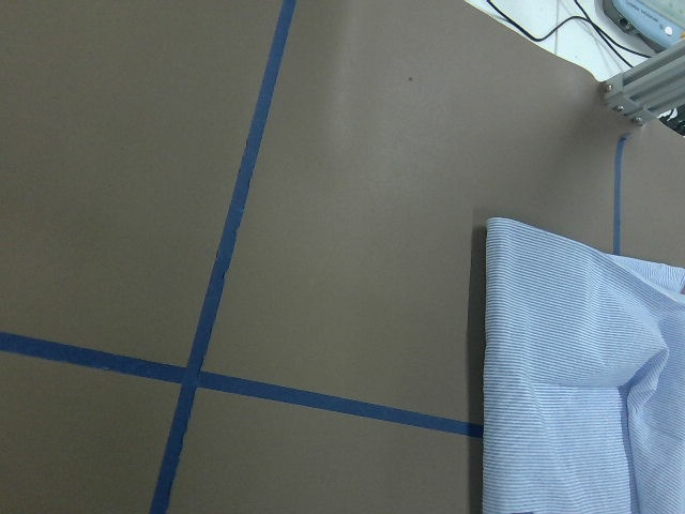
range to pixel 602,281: 19.7 inches.
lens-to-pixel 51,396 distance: 10.9 inches.
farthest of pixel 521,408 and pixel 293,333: Pixel 521,408.
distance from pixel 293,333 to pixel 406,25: 11.8 inches.
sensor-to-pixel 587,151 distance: 21.0 inches.
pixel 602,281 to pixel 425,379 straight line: 9.3 inches.
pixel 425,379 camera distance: 15.3 inches.
